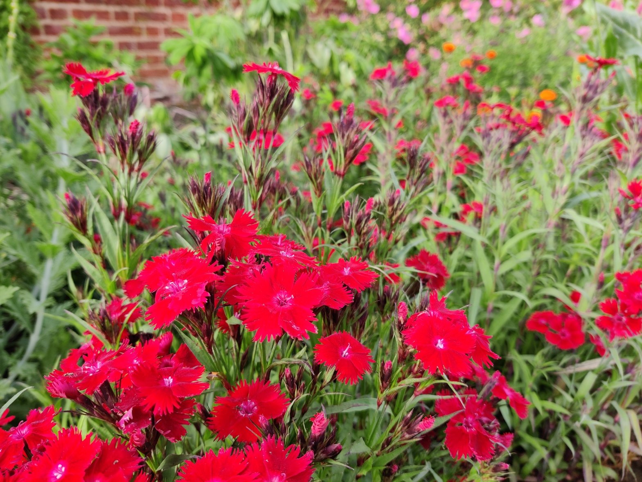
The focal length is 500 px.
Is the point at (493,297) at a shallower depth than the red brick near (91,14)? Yes.
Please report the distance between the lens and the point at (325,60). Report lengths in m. 2.571
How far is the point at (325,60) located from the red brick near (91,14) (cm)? 128.2
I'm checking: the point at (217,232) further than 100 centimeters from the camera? No.
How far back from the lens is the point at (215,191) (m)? 0.838
